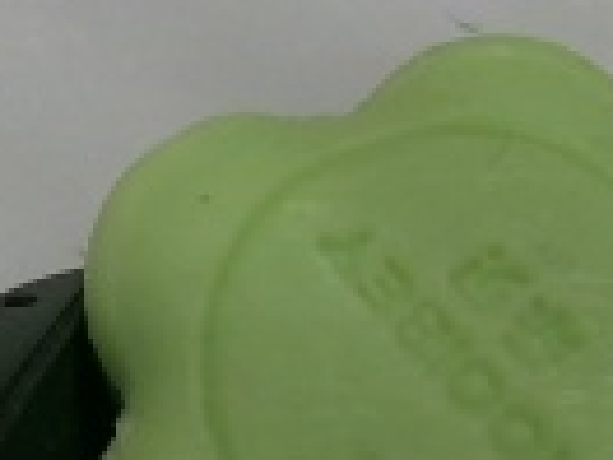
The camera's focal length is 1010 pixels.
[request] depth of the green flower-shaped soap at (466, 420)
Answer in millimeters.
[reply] 62 millimeters.
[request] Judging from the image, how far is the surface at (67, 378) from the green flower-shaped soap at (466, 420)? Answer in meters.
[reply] 0.034 meters.
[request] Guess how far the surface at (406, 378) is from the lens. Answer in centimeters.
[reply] 6.3 centimeters.
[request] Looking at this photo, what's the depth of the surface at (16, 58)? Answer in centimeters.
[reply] 12.8 centimeters.
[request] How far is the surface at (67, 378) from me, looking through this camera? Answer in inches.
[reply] 3.2 inches.
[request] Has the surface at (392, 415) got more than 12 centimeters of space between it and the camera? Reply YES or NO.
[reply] NO.
